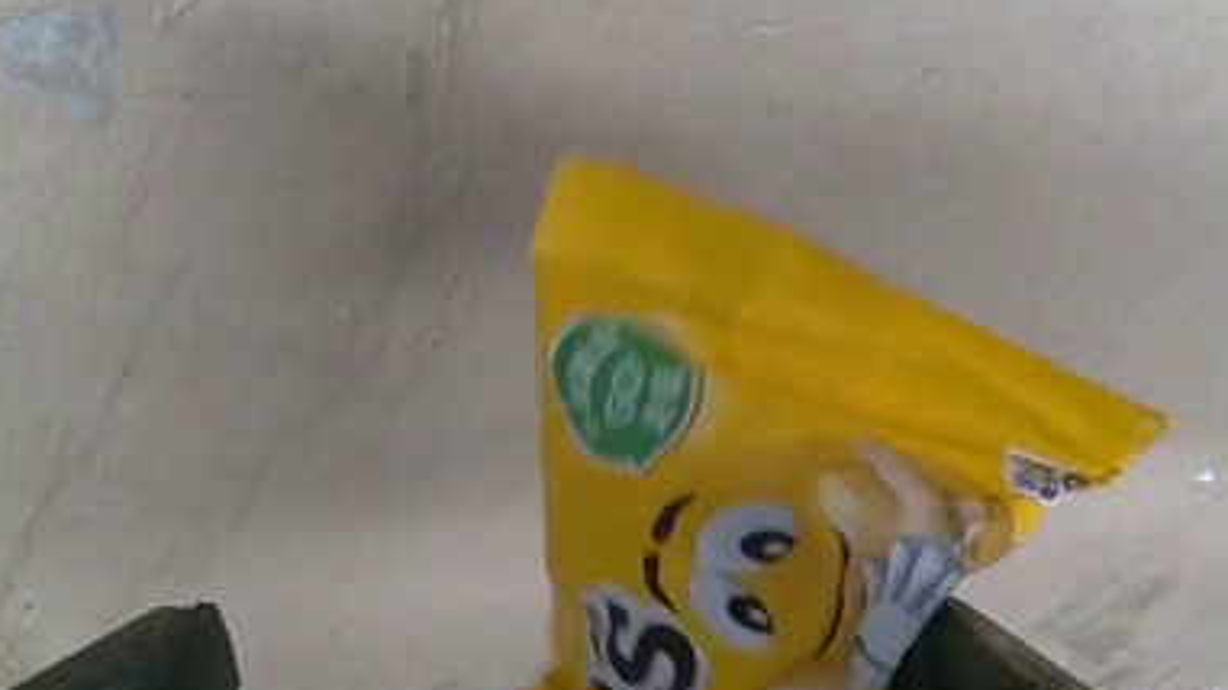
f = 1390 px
**I want to know how far the green round badge at column 626, row 378 is from the camera.
[a] 0.133 m
[b] 0.399 m
[c] 0.231 m**
[a] 0.133 m

**I want to know how far the yellow packet at column 817, row 443 is from the camera.
[a] 0.070 m
[b] 0.020 m
[c] 0.038 m
[d] 0.130 m**
[d] 0.130 m

**Jaw opening for the green round badge at column 626, row 378?**
0.015 m

